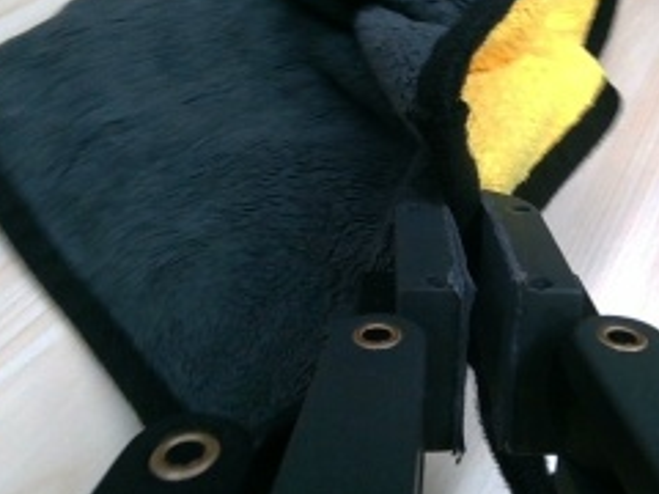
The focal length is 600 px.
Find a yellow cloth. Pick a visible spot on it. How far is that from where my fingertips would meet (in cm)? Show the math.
Where the fingertips would meet: pixel (460, 240), depth ≈ 11.4 cm
Yellow cloth: pixel (536, 80), depth ≈ 21.6 cm
Forward = object depth - fingertip depth = 21.6 - 11.4 = 10.2 cm
Right of the fingertips ≈ 3.7 cm
Down from the fingertips ≈ -5.1 cm
Total distance = √(forward² + right² + down²) = √(10.2² + 3.7² + (-5.1)²) = 12.0 cm
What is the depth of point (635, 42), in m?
0.26
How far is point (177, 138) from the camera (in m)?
0.19
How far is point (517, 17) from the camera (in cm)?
24.2
